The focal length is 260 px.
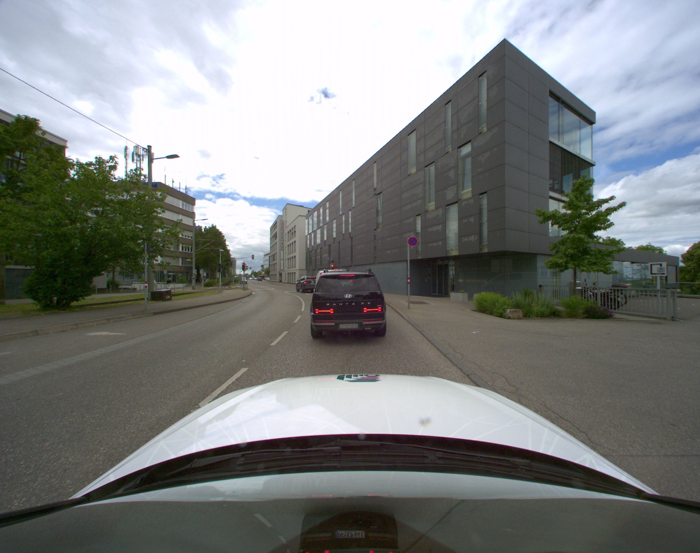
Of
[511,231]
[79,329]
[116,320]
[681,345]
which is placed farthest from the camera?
[511,231]

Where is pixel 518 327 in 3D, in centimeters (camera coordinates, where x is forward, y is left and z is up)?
(730, -457, -146)

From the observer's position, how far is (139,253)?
475 inches

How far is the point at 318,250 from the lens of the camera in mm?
42256

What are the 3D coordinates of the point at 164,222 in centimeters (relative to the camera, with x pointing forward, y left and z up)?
(1207, 876, 238)

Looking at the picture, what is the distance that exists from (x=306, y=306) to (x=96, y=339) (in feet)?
27.0

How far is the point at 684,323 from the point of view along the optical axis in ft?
28.1

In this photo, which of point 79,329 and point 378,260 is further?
point 378,260

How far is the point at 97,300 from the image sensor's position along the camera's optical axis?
1891cm

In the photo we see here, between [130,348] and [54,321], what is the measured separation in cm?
486

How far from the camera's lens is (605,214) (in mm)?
8995

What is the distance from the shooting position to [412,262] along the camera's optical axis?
20853 millimetres

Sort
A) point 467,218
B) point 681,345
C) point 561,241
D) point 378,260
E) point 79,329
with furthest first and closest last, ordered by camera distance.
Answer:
point 378,260, point 467,218, point 561,241, point 79,329, point 681,345

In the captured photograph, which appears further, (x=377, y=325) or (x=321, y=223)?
(x=321, y=223)

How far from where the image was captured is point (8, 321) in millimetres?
8283

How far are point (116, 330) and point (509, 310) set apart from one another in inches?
509

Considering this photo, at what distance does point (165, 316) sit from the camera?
11073 millimetres

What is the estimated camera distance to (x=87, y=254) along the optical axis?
1202cm

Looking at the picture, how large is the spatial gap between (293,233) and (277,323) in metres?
54.1

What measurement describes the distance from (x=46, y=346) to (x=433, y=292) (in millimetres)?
20737

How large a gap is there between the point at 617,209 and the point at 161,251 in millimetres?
19612

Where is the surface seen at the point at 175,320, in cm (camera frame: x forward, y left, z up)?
(1012, 695, -174)
